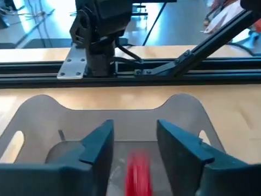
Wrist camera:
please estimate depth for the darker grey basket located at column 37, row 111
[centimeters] 19.4
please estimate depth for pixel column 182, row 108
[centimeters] 20.4
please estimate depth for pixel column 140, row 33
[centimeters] 232.4
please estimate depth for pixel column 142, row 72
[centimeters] 32.7
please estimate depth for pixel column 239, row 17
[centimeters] 25.6
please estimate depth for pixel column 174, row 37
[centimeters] 216.8
